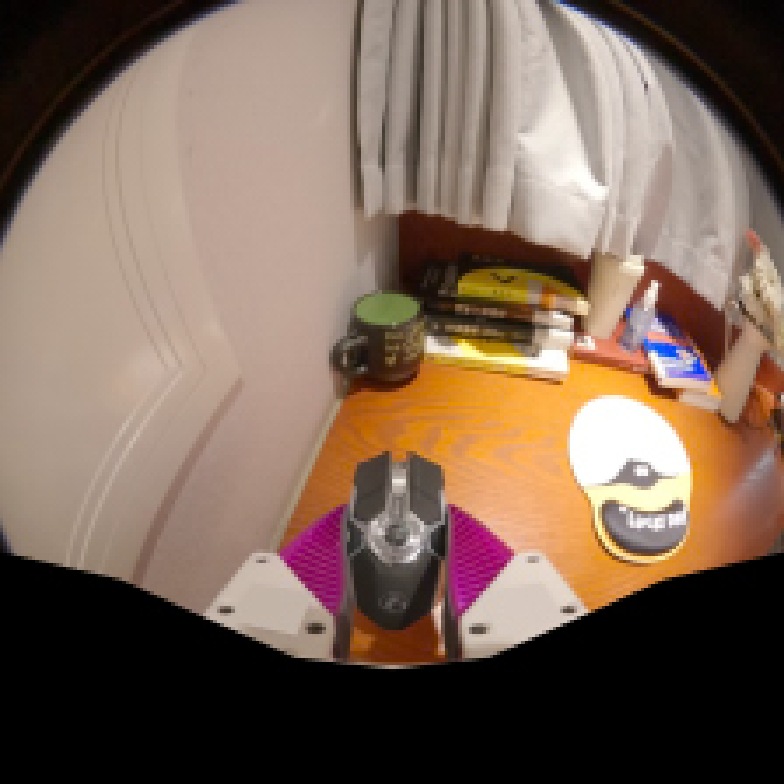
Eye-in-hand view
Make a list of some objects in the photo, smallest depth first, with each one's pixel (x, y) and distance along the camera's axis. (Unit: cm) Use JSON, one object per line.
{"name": "dark green mug", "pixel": [383, 341], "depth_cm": 34.0}
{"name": "white bottle", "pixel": [610, 281], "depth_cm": 35.4}
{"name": "white bottle", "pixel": [642, 316], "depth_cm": 35.4}
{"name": "book", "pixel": [481, 355], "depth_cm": 40.8}
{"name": "book", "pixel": [470, 327], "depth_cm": 41.6}
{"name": "book", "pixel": [586, 348], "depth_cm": 41.8}
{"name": "book", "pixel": [439, 306], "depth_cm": 42.6}
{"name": "book", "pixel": [474, 278], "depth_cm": 43.4}
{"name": "book", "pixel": [561, 271], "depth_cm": 45.7}

